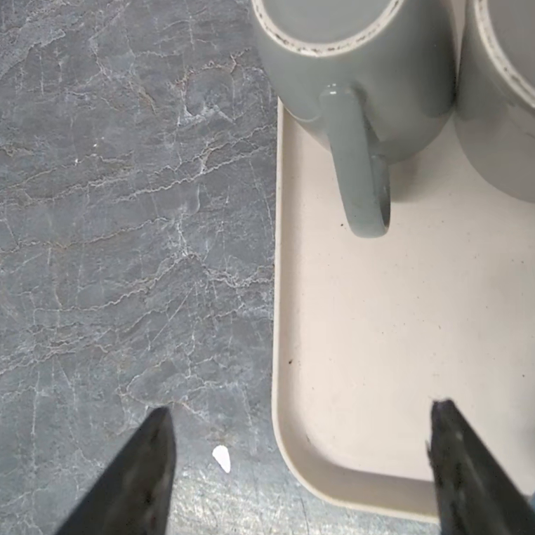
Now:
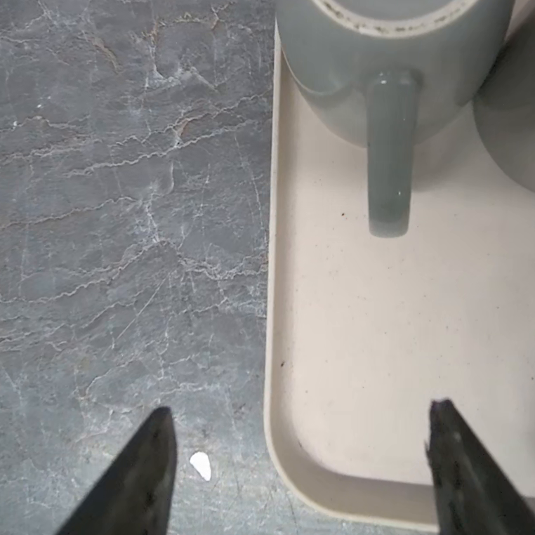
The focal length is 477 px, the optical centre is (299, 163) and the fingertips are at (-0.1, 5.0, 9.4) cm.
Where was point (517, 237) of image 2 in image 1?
[501, 240]
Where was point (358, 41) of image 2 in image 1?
[302, 62]
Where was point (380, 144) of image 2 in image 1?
[340, 149]
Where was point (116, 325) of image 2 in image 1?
[152, 329]
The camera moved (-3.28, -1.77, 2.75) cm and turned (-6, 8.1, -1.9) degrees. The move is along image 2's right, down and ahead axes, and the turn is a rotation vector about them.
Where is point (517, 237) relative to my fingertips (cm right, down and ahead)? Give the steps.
Same point in image 1: (501, 240)
Lens distortion: small
With the camera's turn undone = (501, 240) rotated by (6, -8.1, 1.9) degrees = (422, 192)
Parallax in x = 422 - 517 = -95 px
Pixels from centre = 422 - 299 = 123 px
Depth = (focal length * move right - pixels from centre * move ahead) / parallax = (477 * (-3.28) - 123 * 2.75) / (-95) = (-1564.56 - 338.25) / (-95) = -1902.81 / (-95) = 20.0 cm
Right of the camera: about 9.1 cm
Down from the camera: about 2.9 cm
Offset = (right, down, depth) - fingertips = (9.1, 2.9, 20.0) - (-0.1, 5.0, 9.4) = (9.2, -2.1, 10.6) cm
Would the fingertips close on that exact spot? no
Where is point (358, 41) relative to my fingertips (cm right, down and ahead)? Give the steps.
Same point in image 1: (302, 62)
Lens distortion: small
With the camera's turn undone = (302, 62) rotated by (6, -8.1, 1.9) degrees = (238, 6)
Parallax in x = 238 - 358 = -120 px
Pixels from centre = 238 - 299 = -61 px
Depth = (focal length * move right - pixels from centre * move ahead) / parallax = (477 * (-3.28) - (-61) * 2.75) / (-120) = (-1564.56 - (-167.75)) / (-120) = -1396.81 / (-120) = 11.6 cm
Right of the camera: about 1.4 cm
Down from the camera: about -2.8 cm
Offset = (right, down, depth) - fingertips = (1.4, -2.8, 11.6) - (-0.1, 5.0, 9.4) = (1.5, -7.8, 2.2) cm
Would the fingertips close on that exact spot? no
